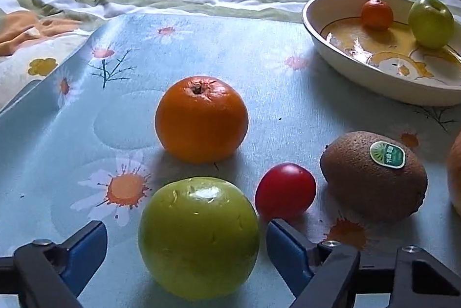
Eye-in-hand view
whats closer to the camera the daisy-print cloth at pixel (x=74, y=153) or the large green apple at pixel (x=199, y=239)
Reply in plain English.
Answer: The large green apple is nearer.
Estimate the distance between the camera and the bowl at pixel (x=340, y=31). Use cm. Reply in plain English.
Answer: 33.2 cm.
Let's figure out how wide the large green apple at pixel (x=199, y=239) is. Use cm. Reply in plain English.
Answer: The large green apple at pixel (x=199, y=239): about 4.7 cm.
